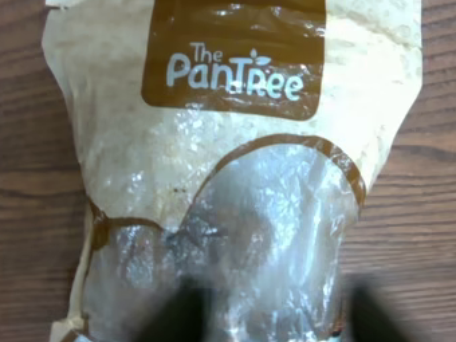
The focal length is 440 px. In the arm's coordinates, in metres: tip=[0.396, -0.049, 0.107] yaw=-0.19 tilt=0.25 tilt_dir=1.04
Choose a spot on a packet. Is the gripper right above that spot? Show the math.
Packet: pixel (238, 70)
Where the gripper would land: (241, 180)
Offset right in the image: about -0.001 m
Offset up in the image: about 0.045 m
Image right, in the arm's axes = (cos(yaw), sin(yaw)) = (cos(-0.19), sin(-0.19)) = (0.982, -0.189)
Image up, in the arm's axes = (-sin(yaw), cos(yaw)) = (0.189, 0.982)
Move = offset right * image right + offset up * image up = -0.001 * (0.982, -0.189) + 0.045 * (0.189, 0.982) = (0.008, 0.044) m
New position = tip + move = (0.396, -0.049) + (0.008, 0.044) = (0.404, -0.005) m
Distance to move = sqrt(0.008^2 + 0.044^2) = 0.045 m
Lined up (within 0.02 m)? 0.045 >= 0.02, so no
